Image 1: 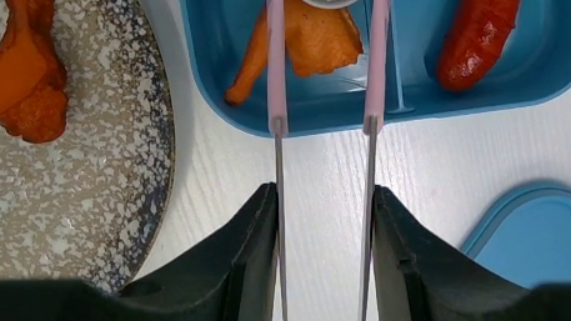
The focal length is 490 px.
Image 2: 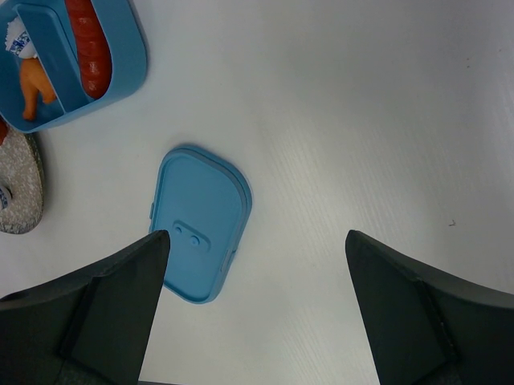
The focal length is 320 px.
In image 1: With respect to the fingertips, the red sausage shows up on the right side of the frame.
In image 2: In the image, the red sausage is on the left.
